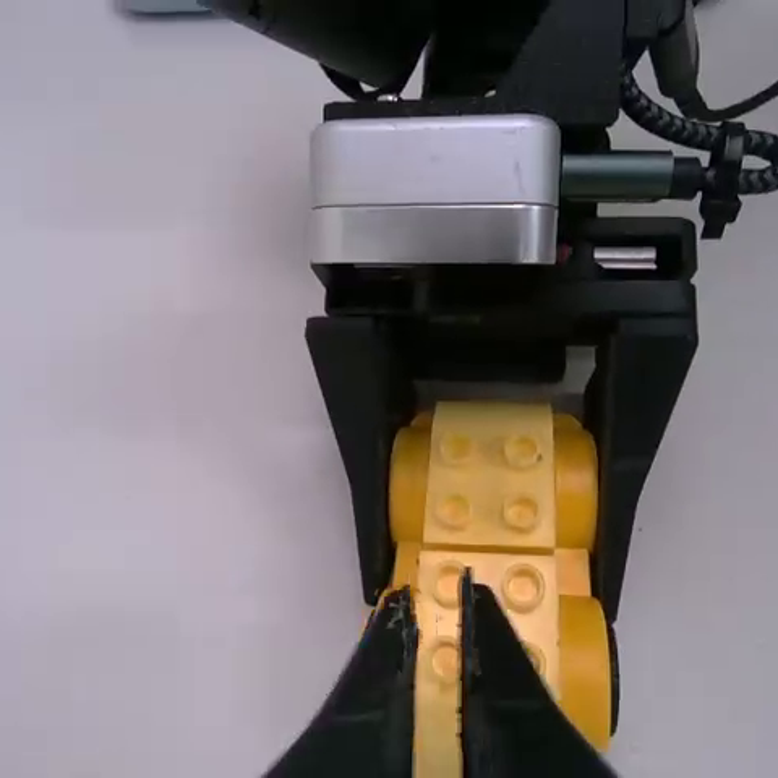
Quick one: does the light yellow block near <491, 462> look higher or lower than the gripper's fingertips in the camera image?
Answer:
The light yellow block near <491, 462> is higher in the camera image.
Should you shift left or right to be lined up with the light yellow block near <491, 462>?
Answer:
For the light yellow block near <491, 462>, it's right.
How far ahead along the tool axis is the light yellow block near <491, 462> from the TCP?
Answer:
The light yellow block near <491, 462>: 2.6 inches.
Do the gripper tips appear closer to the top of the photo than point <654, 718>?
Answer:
Yes.
